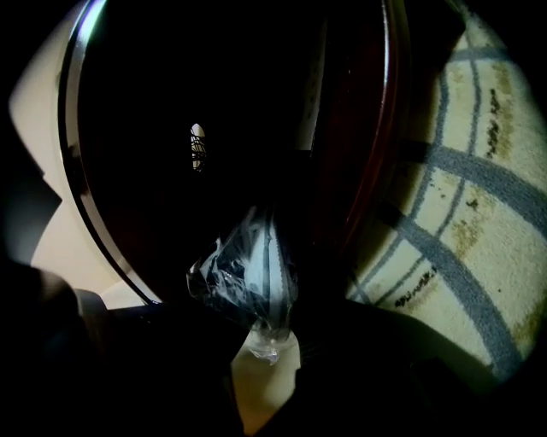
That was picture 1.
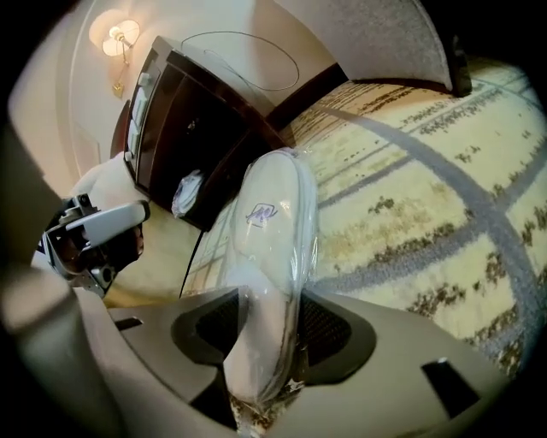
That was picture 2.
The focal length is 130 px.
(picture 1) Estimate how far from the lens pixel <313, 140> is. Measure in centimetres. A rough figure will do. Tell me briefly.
I'd say 12 cm.

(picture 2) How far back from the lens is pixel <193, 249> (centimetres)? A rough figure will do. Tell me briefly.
52 cm.

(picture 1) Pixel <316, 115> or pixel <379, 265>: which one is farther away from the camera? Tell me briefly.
Looks like pixel <379, 265>.

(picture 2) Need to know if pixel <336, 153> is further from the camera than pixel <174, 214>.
no

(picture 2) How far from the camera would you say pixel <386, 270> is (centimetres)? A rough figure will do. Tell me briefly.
Pixel <386, 270> sits about 7 cm away.

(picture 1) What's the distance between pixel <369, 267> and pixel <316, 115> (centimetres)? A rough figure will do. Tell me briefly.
I get 21 cm.

